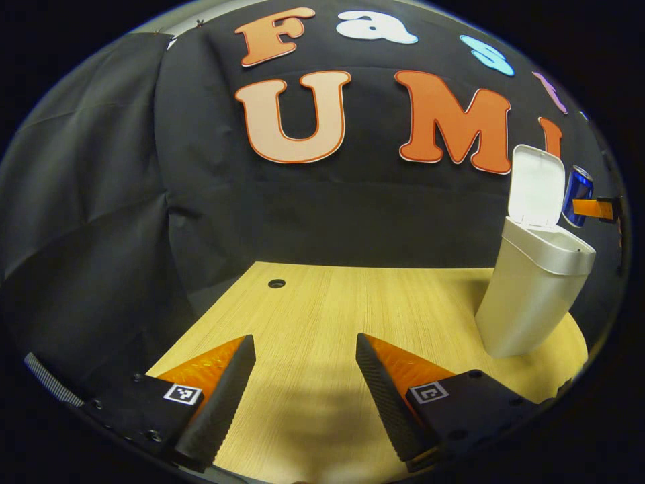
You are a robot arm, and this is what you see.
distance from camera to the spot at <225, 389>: 68 mm
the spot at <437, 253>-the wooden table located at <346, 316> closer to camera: the wooden table located at <346, 316>
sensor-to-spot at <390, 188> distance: 376 mm
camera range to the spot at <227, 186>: 398 mm
